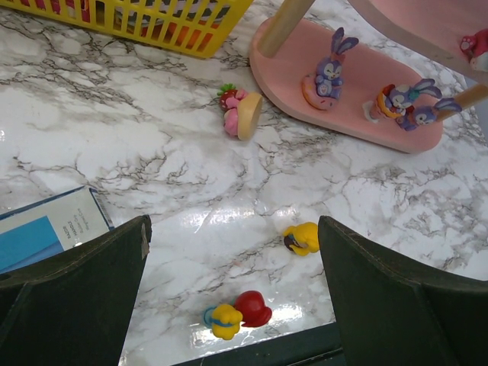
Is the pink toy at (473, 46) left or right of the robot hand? Right
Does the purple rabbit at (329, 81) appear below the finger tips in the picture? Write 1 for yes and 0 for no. 0
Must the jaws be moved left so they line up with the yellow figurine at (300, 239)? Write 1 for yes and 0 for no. 0
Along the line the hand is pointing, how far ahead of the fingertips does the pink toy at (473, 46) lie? 23.6 centimeters
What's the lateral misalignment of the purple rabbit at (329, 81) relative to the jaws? 12.5 centimeters right
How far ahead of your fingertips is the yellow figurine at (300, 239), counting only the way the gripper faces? 9.6 centimeters
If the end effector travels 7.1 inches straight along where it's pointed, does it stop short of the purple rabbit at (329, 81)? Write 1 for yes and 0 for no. 1
